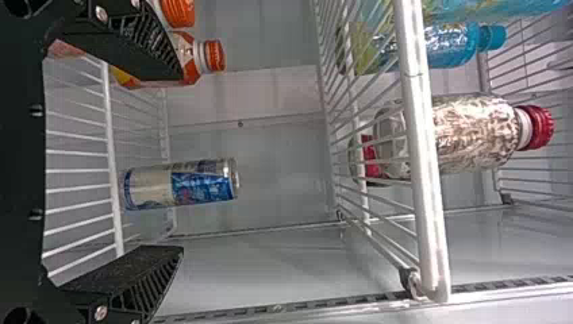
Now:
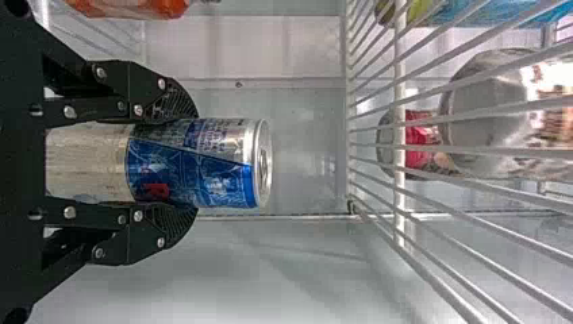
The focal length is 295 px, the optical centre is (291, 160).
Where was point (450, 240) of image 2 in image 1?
[385, 220]
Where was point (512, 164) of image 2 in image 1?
[405, 166]
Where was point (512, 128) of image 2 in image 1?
[401, 146]
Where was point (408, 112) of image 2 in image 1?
[364, 137]
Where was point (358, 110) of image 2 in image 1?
[336, 136]
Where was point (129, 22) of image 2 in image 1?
[152, 85]
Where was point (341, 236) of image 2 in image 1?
[330, 237]
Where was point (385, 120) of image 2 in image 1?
[351, 144]
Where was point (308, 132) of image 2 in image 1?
[300, 157]
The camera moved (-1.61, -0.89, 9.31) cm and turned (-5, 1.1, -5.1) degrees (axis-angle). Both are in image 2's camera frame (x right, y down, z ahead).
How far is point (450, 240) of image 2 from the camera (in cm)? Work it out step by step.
Same point in image 1: (385, 220)
Lens distortion: small
With the camera's turn undone = (385, 220) rotated by (5, -1.1, 5.1) degrees = (373, 201)
Disparity in x = 373 - 450 = -77 px
Pixels from centre = 373 - 291 = 82 px
Depth = (focal length · move right - pixels from centre · move ahead) / disparity = (295 · (-1.61) - 82 · 9.31) / (-77) = (-474.95 - 763.42) / (-77) = -1238.37 / (-77) = 16.1 cm
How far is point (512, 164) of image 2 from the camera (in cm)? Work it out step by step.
Same point in image 1: (405, 166)
Lens distortion: small
With the camera's turn undone = (405, 166) rotated by (5, -1.1, 5.1) degrees = (399, 150)
Disparity in x = 399 - 512 = -113 px
Pixels from centre = 399 - 291 = 108 px
Depth = (focal length · move right - pixels from centre · move ahead) / disparity = (295 · (-1.61) - 108 · 9.31) / (-113) = (-474.95 - 1005.48) / (-113) = -1480.43 / (-113) = 13.1 cm
